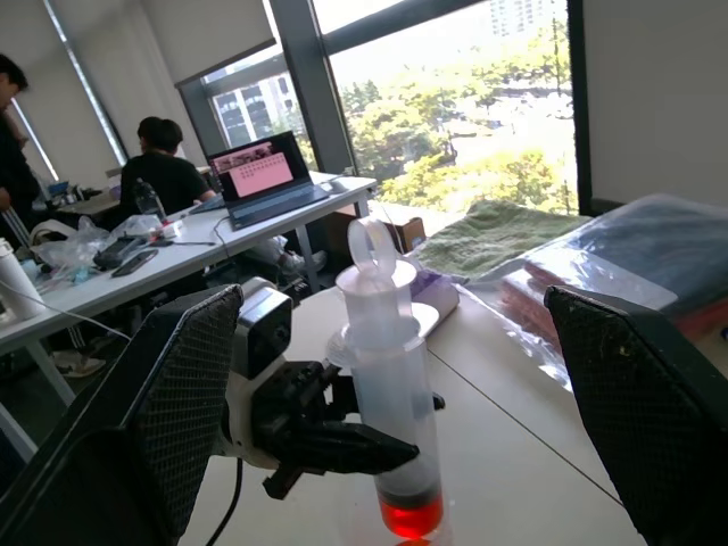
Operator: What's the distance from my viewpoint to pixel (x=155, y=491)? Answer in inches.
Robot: About 2.5 inches
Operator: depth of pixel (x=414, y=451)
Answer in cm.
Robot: About 24.7 centimetres
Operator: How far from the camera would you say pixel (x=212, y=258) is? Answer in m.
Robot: About 1.352 metres
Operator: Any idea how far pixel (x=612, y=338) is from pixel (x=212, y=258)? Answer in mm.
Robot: About 1365 millimetres
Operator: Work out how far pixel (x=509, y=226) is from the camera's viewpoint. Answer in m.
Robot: About 0.804 metres
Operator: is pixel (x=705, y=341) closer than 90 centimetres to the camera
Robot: Yes
